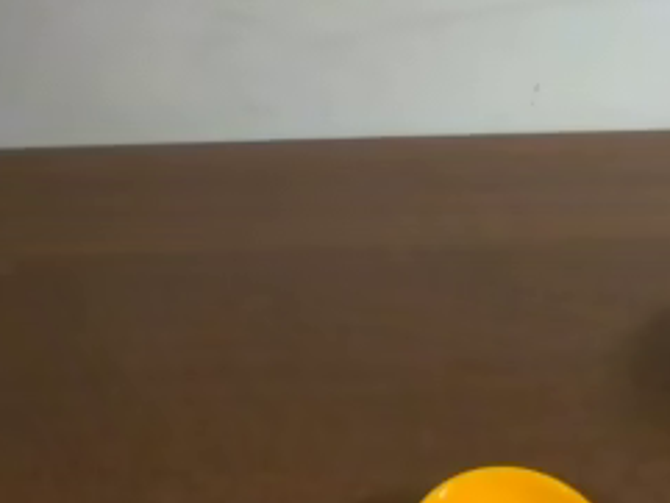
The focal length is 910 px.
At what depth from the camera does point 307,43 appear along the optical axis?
591 mm

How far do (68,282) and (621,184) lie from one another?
32.6 centimetres

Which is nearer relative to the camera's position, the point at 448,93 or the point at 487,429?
the point at 487,429

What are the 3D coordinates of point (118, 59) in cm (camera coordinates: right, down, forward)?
(-14.0, -12.5, 59.7)

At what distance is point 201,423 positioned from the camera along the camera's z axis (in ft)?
1.222

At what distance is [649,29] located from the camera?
1.915 ft

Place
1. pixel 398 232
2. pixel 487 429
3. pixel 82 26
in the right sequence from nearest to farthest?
pixel 487 429 → pixel 398 232 → pixel 82 26

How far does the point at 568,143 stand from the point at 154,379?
13.27 inches

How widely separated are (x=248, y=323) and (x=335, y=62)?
233 millimetres

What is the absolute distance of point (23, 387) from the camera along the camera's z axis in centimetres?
39.8

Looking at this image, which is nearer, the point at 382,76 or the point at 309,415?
the point at 309,415

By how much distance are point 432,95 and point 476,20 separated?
58 mm

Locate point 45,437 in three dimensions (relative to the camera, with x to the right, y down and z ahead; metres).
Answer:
(-0.116, 0.075, 0.370)

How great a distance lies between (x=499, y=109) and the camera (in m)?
0.613

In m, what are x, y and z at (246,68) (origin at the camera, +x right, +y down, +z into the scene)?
(-0.058, -0.121, 0.600)

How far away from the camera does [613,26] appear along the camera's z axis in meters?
0.583

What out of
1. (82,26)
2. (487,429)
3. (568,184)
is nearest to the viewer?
(487,429)

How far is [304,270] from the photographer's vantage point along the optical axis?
0.474 metres

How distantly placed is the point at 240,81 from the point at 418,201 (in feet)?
0.509

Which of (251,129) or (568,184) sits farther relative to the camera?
(251,129)

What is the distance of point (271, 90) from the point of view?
0.606 meters

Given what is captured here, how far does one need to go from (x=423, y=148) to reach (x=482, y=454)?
290mm

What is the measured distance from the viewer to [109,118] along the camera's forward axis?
0.616 meters
